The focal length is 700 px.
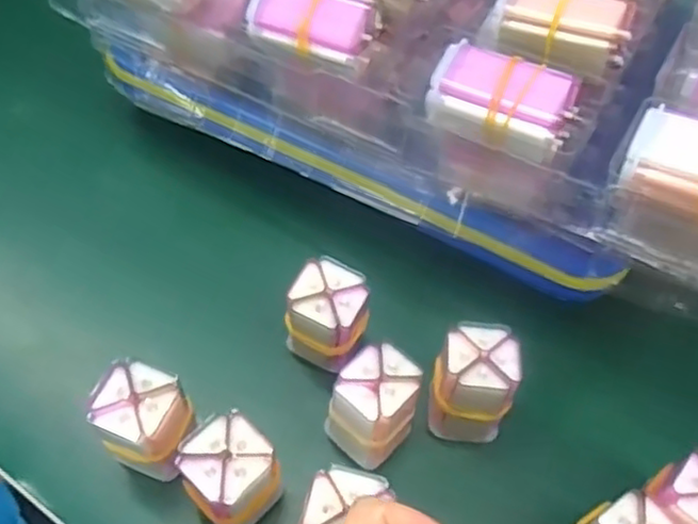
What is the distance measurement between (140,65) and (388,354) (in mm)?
229

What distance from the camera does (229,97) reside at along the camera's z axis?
1.292ft

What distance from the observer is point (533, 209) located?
0.356 meters

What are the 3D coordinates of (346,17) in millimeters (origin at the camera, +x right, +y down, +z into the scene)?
(-1, -112, 321)

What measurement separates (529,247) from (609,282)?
0.141ft

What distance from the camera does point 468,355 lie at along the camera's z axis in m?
0.312

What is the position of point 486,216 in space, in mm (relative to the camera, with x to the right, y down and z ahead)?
(72, -24, 364)

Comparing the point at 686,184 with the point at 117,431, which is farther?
the point at 117,431

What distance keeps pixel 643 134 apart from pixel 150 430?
23.2 centimetres

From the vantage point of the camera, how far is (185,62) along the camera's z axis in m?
0.400

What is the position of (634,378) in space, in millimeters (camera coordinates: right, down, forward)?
(190, 78, 462)

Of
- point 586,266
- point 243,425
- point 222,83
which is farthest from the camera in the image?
point 222,83

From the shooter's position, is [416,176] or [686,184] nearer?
[686,184]

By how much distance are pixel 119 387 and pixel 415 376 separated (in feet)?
0.422

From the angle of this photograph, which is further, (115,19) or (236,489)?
(115,19)

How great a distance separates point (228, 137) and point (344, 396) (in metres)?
0.176

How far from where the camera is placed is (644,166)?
0.883 feet

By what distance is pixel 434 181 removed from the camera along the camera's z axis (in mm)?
366

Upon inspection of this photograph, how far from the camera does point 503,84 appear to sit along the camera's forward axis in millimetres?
291

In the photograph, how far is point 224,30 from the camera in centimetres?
36.7

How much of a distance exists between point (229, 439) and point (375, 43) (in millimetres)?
195

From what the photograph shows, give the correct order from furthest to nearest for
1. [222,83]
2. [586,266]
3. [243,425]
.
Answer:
[222,83] → [586,266] → [243,425]

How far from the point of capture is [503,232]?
363 millimetres
